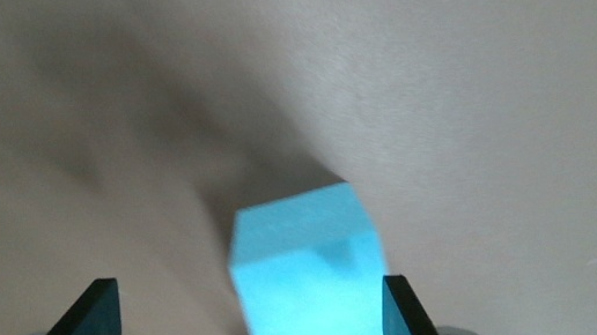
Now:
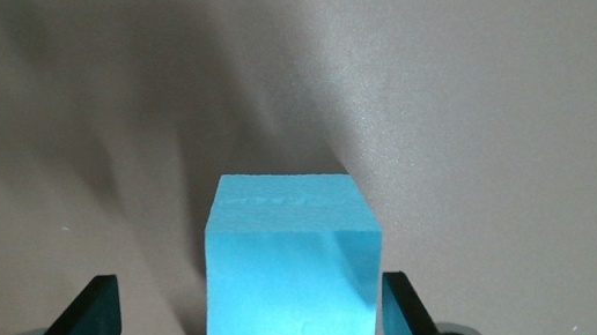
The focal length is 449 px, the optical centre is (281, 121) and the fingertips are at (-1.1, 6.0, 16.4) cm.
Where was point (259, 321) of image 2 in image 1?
[293, 330]
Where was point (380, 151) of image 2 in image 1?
[375, 157]
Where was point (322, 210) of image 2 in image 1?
[325, 223]
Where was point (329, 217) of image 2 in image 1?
[331, 229]
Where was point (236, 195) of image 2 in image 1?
[251, 227]
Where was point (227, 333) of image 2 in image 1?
out of view
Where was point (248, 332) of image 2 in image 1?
out of view
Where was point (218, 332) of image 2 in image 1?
out of view
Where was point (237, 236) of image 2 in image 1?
[255, 264]
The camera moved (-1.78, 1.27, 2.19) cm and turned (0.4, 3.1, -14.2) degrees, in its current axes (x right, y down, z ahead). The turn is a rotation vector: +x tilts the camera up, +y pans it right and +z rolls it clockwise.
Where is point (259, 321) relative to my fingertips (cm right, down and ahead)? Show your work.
Same point in image 1: (293, 330)
Lens distortion: small
Corrected for the turn = (293, 330) rotated by (-0.4, -3.1, 14.2) degrees = (217, 328)
Parallax in x = 217 - 259 = -42 px
Pixels from centre = 217 - 281 = -64 px
Depth = (focal length · move right - pixels from centre · move ahead) / parallax = (449 · (-1.78) - (-64) · 2.19) / (-42) = (-799.22 - (-140.16)) / (-42) = -659.06 / (-42) = 15.7 cm
Right of the camera = (x - centre x) · depth / focal length = (259 - 281) · 15.7 / 449 = -0.8 cm
Down from the camera = (y - centre y) · depth / focal length = (321 - 121) · 15.7 / 449 = 7.0 cm
From the fingertips = (right, down, depth) - fingertips = (-0.8, 7.0, 15.7) - (-1.1, 6.0, 16.4) = (0.3, 1.0, -0.7) cm
Would the fingertips close on that exact spot? yes
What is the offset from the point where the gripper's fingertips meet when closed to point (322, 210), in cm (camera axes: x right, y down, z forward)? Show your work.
Same point in image 1: (325, 223)
Lens distortion: small
Corrected for the turn = (325, 223) rotated by (-0.4, -3.1, 14.2) degrees = (274, 231)
Parallax in x = 274 - 322 = -48 px
Pixels from centre = 274 - 281 = -7 px
Depth = (focal length · move right - pixels from centre · move ahead) / parallax = (449 · (-1.78) - (-7) · 2.19) / (-48) = (-799.22 - (-15.33)) / (-48) = -783.89 / (-48) = 16.3 cm
Right of the camera = (x - centre x) · depth / focal length = (322 - 281) · 16.3 / 449 = 1.5 cm
Down from the camera = (y - centre y) · depth / focal length = (210 - 121) · 16.3 / 449 = 3.2 cm
From the fingertips = (right, down, depth) - fingertips = (1.5, 3.2, 16.3) - (-1.1, 6.0, 16.4) = (2.6, -2.8, -0.1) cm
Would the fingertips close on that exact spot? no
